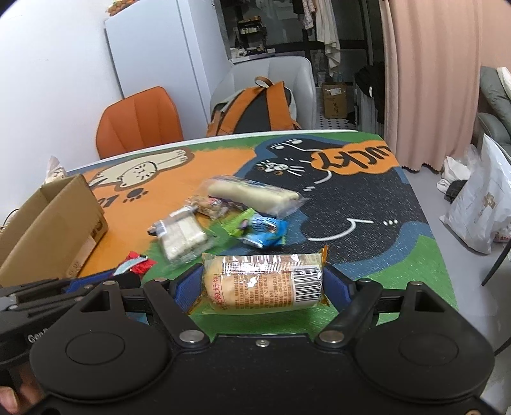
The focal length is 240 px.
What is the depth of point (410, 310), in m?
0.064
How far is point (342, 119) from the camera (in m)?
2.539
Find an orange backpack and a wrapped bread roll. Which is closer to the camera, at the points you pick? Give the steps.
Orange backpack: at (255, 105), depth ≈ 78.1 cm
Wrapped bread roll: at (263, 281), depth ≈ 12.4 cm
Depths: 12.4 < 78.1
Answer: wrapped bread roll
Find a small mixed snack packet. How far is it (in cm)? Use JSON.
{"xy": [208, 204], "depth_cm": 29.7}
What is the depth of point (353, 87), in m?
2.488
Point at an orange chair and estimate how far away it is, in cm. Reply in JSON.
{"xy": [137, 121], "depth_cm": 106.4}
